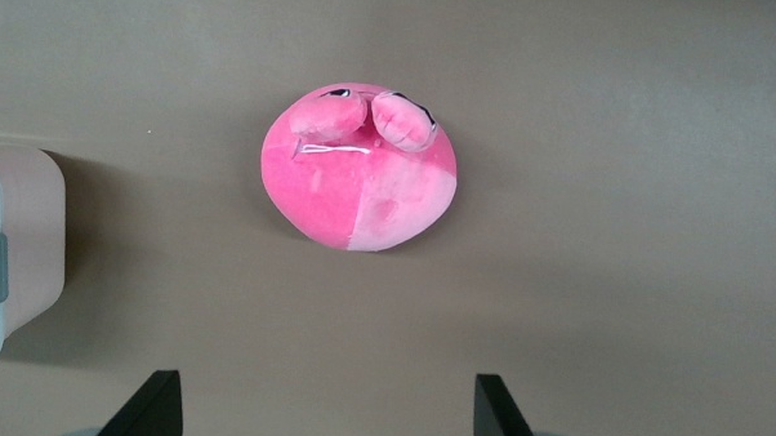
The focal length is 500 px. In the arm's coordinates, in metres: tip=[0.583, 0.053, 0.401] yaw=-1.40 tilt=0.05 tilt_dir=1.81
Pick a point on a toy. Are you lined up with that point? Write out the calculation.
Toy: pixel (360, 169)
Where the gripper would land: (368, 233)
Offset right in the image ≈ -0.005 m
Offset up in the image ≈ 0.058 m
Image right, in the arm's axes = (cos(yaw), sin(yaw)) = (cos(-1.40), sin(-1.40)) = (0.170, -0.985)
Image up, in the arm's axes = (-sin(yaw), cos(yaw)) = (0.985, 0.170)
Move = offset right × image right + offset up × image up = -0.005 × (0.170, -0.985) + 0.058 × (0.985, 0.170) = (0.056, 0.015) m
Target = tip + move = (0.583, 0.053) + (0.056, 0.015) = (0.639, 0.068) m
Length of the move = √(0.056² + 0.015²) = 0.058 m
Lined up (within 0.02 m)? 0.058 ≥ 0.02, so no
